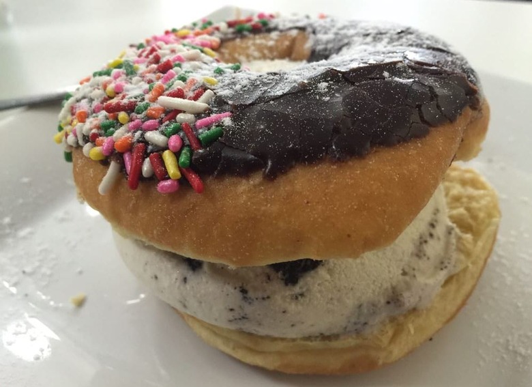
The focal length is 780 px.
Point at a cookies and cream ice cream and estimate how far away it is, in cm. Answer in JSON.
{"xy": [308, 282], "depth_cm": 17.6}
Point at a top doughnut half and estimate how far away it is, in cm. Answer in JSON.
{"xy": [311, 147], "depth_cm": 15.8}
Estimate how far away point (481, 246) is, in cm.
19.9
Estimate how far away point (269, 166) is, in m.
0.157
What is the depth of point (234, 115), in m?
0.165
